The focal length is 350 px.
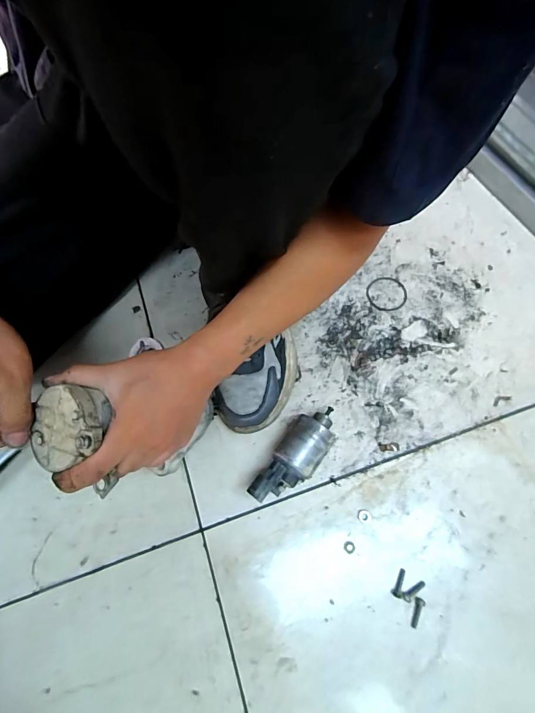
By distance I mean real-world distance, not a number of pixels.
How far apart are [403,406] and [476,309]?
0.628ft

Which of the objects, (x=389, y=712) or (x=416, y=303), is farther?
(x=416, y=303)

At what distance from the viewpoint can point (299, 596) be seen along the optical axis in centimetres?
38.6

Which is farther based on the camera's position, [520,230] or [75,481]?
[520,230]

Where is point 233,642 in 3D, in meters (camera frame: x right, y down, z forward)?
(-0.036, 0.304, 0.373)

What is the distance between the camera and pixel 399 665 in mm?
363

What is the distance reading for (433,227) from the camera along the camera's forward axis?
1.829ft

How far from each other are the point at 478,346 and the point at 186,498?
0.444 meters

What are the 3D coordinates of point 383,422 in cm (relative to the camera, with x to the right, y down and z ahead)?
(15.1, 8.6, 45.8)

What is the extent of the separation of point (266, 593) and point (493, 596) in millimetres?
249

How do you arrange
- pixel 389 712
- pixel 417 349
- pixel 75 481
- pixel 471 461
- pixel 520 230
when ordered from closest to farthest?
1. pixel 75 481
2. pixel 389 712
3. pixel 471 461
4. pixel 417 349
5. pixel 520 230

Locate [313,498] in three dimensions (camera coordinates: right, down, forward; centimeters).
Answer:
(5.6, 17.2, 42.5)

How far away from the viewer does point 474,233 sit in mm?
558

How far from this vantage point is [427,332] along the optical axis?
50.1cm

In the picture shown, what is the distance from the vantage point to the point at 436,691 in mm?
357

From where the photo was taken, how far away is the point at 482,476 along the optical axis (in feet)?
1.417

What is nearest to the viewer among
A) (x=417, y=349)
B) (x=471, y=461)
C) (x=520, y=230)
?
(x=471, y=461)

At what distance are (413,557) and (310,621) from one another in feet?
0.442

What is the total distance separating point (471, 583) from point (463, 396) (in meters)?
0.217

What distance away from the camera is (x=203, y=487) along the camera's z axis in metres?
0.432

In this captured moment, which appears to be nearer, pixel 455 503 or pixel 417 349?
pixel 455 503

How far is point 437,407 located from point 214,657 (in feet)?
1.266

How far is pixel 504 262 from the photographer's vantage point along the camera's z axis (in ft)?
1.769
